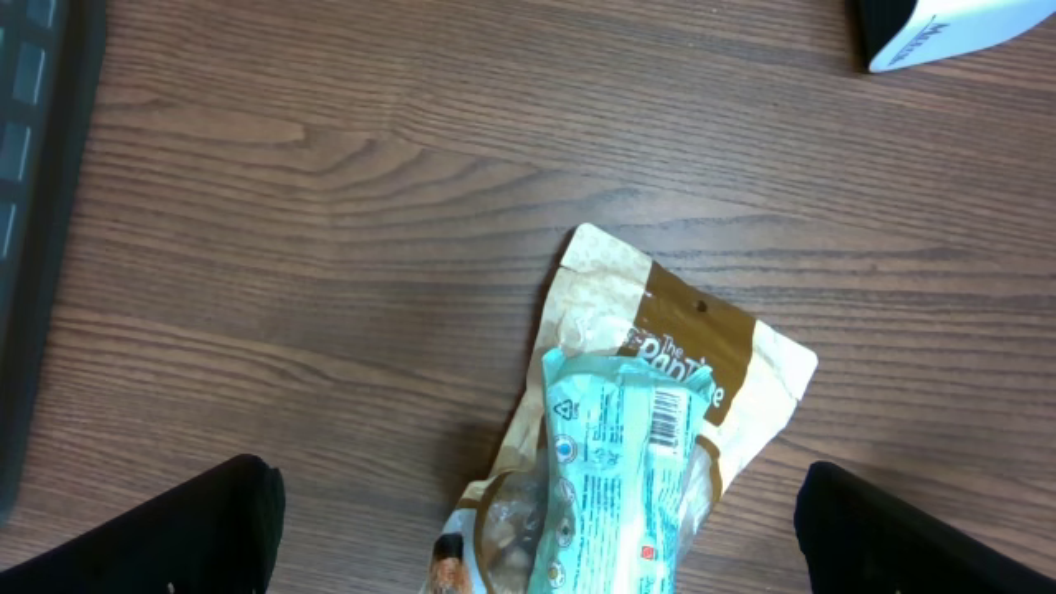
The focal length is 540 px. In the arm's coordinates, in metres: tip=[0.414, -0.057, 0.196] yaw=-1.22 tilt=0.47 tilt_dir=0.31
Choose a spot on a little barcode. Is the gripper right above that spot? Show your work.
Little barcode: pixel (669, 413)
Spot straight below the gripper: (521, 365)
Offset right in the picture ≈ 0.067 m
Offset up in the picture ≈ -0.016 m
Picture right, in the arm's axes = (cos(yaw), sin(yaw)) = (cos(-1.22), sin(-1.22)) = (0.344, -0.939)
Picture up, in the arm's axes = (-sin(yaw), cos(yaw)) = (0.939, 0.344)
Move = offset right · picture right + offset up · picture up = 0.067 · (0.344, -0.939) + (-0.016) · (0.939, 0.344) = (0.008, -0.068) m
Target = tip + move = (0.414, -0.057) + (0.008, -0.068) = (0.422, -0.125) m
Distance to move = √(0.008² + (-0.068)²) = 0.068 m
Lined up (within 0.02 m)? 0.068 ≥ 0.02, so no
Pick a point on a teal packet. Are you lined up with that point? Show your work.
Teal packet: pixel (624, 413)
Spot straight below the gripper: (521, 365)
Offset right in the picture ≈ 0.046 m
Offset up in the picture ≈ -0.016 m
Picture right, in the arm's axes = (cos(yaw), sin(yaw)) = (cos(-1.22), sin(-1.22)) = (0.344, -0.939)
Picture up, in the arm's axes = (-sin(yaw), cos(yaw)) = (0.939, 0.344)
Move = offset right · picture right + offset up · picture up = 0.046 · (0.344, -0.939) + (-0.016) · (0.939, 0.344) = (0.001, -0.049) m
Target = tip + move = (0.414, -0.057) + (0.001, -0.049) = (0.415, -0.106) m
Distance to move = √(0.001² + (-0.049)²) = 0.049 m
Lined up (within 0.02 m)? 0.049 ≥ 0.02, so no
